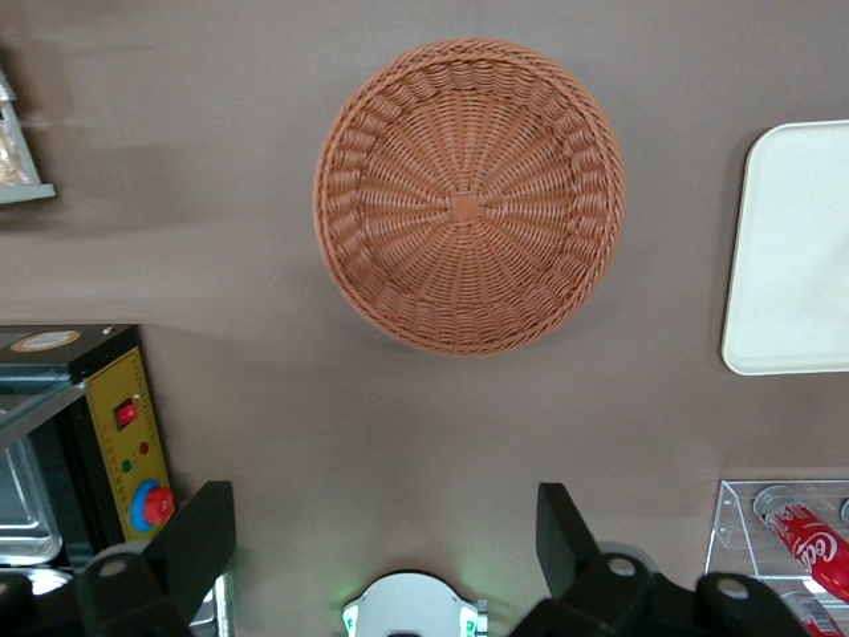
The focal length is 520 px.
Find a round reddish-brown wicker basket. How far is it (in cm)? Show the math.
Pixel: (470, 179)
Endpoints: (469, 40), (469, 354)
Size in pixels = 354 - 40 = 314 px
Physical size ≈ 29.0 cm
Distance = focal length * physical size / size in pixels = 520 * 29.0 / 314 = 48.0 cm
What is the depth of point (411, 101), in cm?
48.7
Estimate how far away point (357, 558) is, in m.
0.699
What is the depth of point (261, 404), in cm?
62.5
